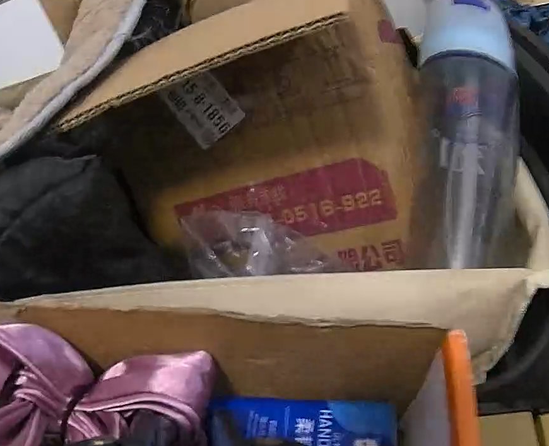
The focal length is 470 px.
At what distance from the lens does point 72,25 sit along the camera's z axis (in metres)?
0.360

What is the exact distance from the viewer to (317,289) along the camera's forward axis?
0.706 ft

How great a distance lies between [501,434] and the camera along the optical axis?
174 millimetres

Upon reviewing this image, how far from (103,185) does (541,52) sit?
1.000 ft

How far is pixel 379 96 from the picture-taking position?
0.288 meters

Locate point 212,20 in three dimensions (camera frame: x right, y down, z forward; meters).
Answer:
(-0.033, -0.128, 0.274)

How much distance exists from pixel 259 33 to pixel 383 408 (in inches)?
6.91

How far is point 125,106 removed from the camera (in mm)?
317

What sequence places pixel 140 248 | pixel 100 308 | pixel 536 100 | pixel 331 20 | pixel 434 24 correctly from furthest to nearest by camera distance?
pixel 434 24
pixel 536 100
pixel 140 248
pixel 331 20
pixel 100 308

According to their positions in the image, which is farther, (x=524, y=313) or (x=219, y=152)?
(x=219, y=152)

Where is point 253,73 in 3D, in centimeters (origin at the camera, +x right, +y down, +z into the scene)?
(-1.0, -9.8, 29.6)

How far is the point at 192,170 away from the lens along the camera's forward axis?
1.078ft

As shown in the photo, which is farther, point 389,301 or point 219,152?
point 219,152

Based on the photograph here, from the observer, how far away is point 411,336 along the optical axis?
0.474ft

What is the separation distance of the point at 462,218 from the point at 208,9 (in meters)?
0.311

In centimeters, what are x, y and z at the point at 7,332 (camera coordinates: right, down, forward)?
(-9.7, 3.8, 14.9)

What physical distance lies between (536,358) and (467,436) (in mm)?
116

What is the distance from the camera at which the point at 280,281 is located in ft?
0.706

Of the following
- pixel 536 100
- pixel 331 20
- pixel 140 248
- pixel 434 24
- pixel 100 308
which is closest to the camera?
pixel 100 308

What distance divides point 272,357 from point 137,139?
221mm

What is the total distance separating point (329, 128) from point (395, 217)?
0.231ft

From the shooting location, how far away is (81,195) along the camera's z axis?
0.197 metres

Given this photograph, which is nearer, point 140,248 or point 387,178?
point 140,248
